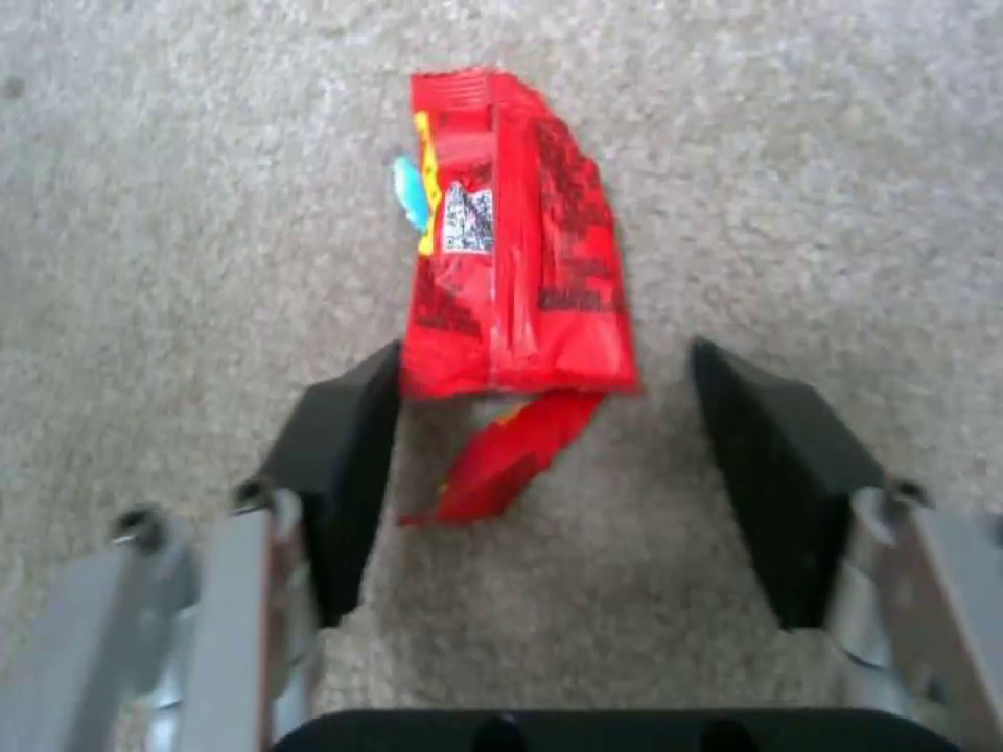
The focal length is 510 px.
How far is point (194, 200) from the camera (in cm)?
14.8
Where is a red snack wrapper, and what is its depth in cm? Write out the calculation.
Position in the image: (513, 252)
Edges: (413, 302), (620, 272)
Span in the image = sqrt((620 - 413)^2 + (302 - 272)^2) = 209 px
Actual span: about 5.1 cm
Distance from the camera = focal length * actual span / span in the image = 510 * 5.1 / 209 = 12.4 cm
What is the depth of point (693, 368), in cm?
12.4
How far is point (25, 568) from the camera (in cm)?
12.4
